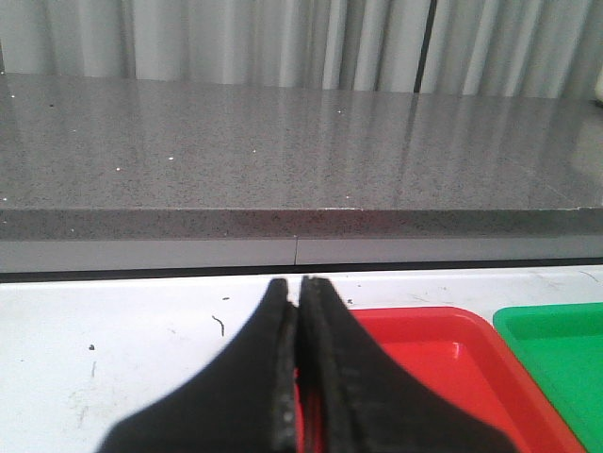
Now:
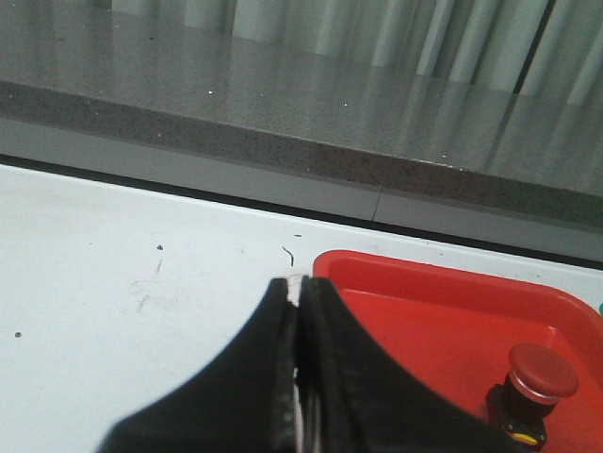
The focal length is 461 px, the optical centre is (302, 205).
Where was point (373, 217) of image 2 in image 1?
[295, 261]
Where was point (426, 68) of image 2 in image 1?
[331, 83]
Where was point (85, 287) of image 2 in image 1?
[24, 412]
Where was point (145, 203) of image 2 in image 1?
[71, 298]
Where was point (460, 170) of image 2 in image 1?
[361, 210]
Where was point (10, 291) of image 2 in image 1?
out of view
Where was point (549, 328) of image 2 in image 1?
[454, 344]
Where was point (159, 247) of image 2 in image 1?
[91, 347]
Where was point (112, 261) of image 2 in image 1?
[46, 376]
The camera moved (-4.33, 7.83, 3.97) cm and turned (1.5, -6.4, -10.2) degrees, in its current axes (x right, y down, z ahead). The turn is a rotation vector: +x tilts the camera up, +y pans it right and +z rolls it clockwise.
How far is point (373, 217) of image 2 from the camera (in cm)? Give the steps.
In image 1: (295, 261)
Lens distortion: small
With the camera's turn undone = (295, 261) rotated by (-1.5, 6.4, 10.2) degrees = (335, 276)
Disparity in y = 276 - 217 = 59 px
Pixels from centre = 276 - 205 = 71 px
Depth = (focal length * move down - pixels from centre * move ahead) / disparity = (461 * 7.83 - 71 * 3.97) / 59 = (3609.63 - 281.87) / 59 = 3327.76 / 59 = 56.4 cm
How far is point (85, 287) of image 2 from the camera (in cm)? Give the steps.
In image 1: (24, 412)
Lens distortion: small
With the camera's turn undone = (24, 412) rotated by (-1.5, 6.4, 10.2) degrees = (57, 368)
Disparity in y = 368 - 287 = 81 px
Pixels from centre = 368 - 205 = 163 px
Depth = (focal length * move down - pixels from centre * move ahead) / disparity = (461 * 7.83 - 163 * 3.97) / 81 = (3609.63 - 647.11) / 81 = 2962.52 / 81 = 36.6 cm
